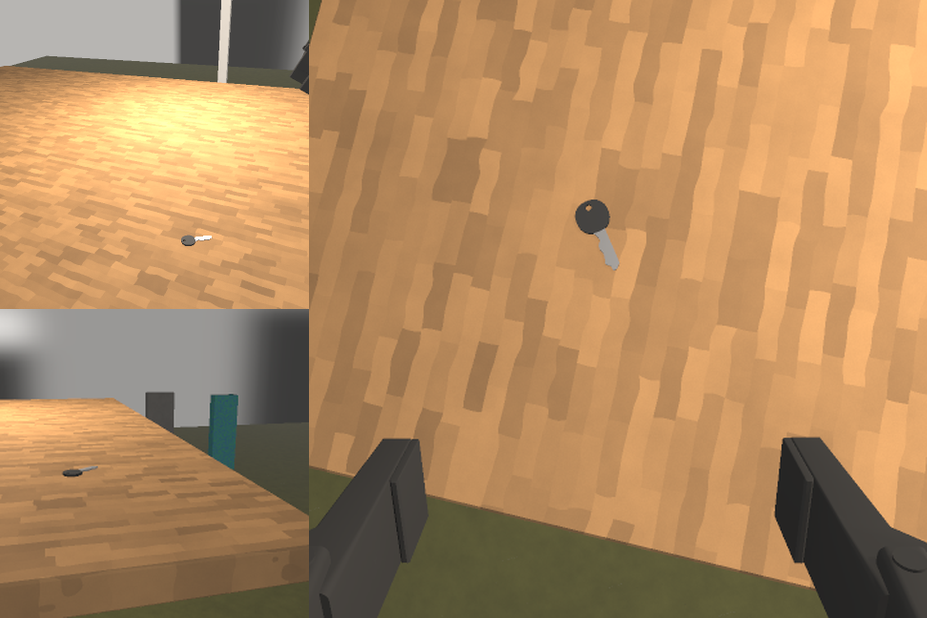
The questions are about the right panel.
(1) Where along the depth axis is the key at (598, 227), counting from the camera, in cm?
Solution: 37.7
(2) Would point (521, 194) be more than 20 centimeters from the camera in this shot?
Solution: yes
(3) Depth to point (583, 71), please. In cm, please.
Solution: 39.5
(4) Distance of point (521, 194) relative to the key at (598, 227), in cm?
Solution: 5.5
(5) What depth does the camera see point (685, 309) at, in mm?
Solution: 369
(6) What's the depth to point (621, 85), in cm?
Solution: 39.2
